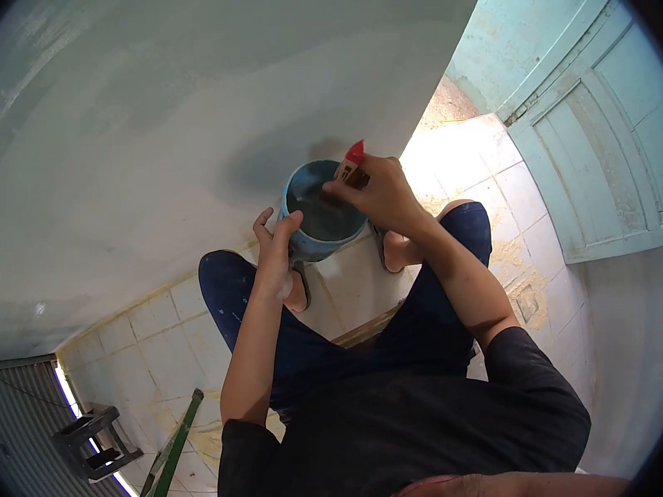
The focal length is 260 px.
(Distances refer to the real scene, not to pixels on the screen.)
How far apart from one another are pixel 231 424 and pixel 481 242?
0.510 m

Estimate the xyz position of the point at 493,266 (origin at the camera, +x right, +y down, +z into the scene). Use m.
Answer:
(0.680, 0.076, 0.910)

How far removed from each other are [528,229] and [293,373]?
1.184 meters

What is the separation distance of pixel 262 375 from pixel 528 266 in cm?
117.7

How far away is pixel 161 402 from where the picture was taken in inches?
32.45

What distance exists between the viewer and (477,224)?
385mm

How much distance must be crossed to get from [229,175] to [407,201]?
33.3 centimetres

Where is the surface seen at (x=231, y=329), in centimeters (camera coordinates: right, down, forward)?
(-16.5, 13.7, 38.9)

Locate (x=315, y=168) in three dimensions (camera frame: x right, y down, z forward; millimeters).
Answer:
(-26, -129, 400)

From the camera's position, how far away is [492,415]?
0.198 m

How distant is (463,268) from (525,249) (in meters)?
0.930

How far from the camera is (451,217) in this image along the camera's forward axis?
0.408m

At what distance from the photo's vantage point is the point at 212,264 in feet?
1.288

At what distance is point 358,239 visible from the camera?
92.6cm

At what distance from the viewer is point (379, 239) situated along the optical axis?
896 mm

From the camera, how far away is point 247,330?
1.154ft

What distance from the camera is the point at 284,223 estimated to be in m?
0.333

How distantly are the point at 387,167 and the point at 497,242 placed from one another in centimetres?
92.3
